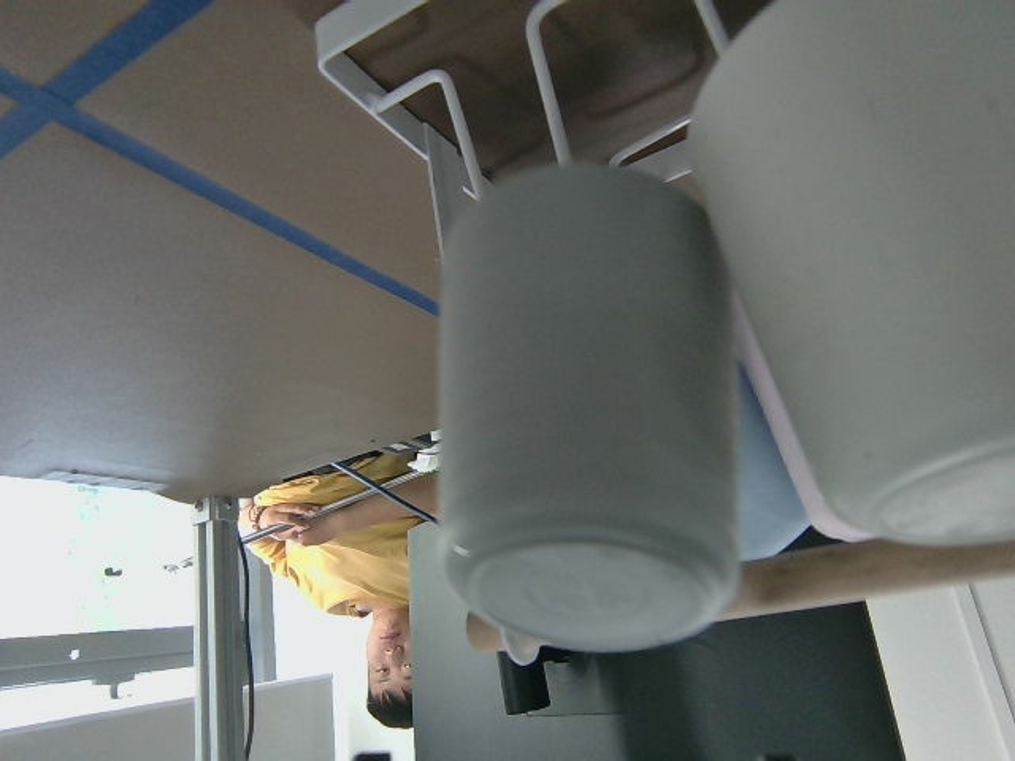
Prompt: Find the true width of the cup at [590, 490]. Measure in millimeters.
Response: About 59 mm.

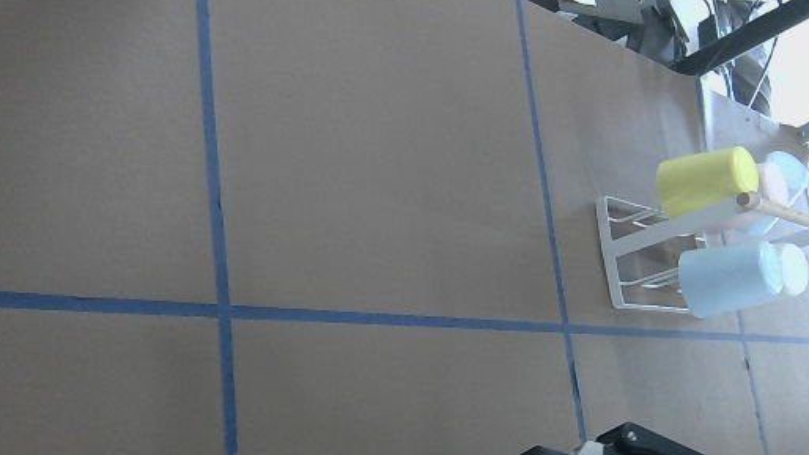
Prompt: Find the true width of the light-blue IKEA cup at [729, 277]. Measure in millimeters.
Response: About 68 mm.

